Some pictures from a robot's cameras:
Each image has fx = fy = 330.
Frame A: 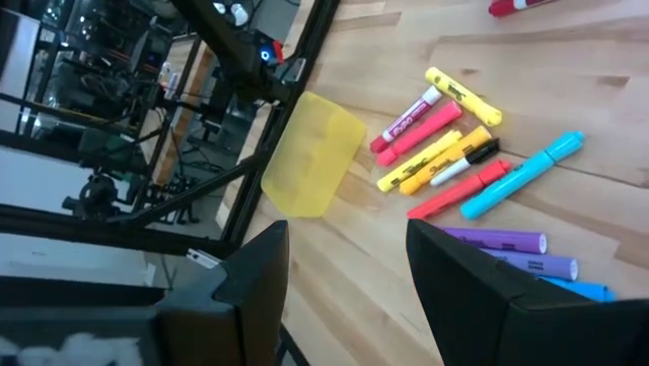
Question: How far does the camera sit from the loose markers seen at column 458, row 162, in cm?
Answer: 36.3

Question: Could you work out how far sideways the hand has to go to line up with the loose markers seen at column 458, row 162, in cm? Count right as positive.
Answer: 13.9

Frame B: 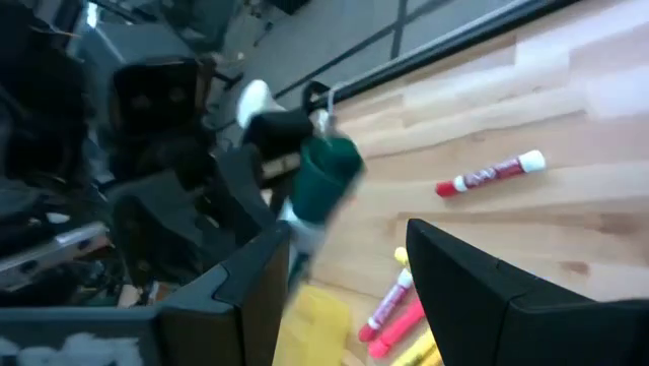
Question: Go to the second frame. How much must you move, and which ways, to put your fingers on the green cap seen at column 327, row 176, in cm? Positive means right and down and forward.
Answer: (-0.9, -2.4, -0.7)

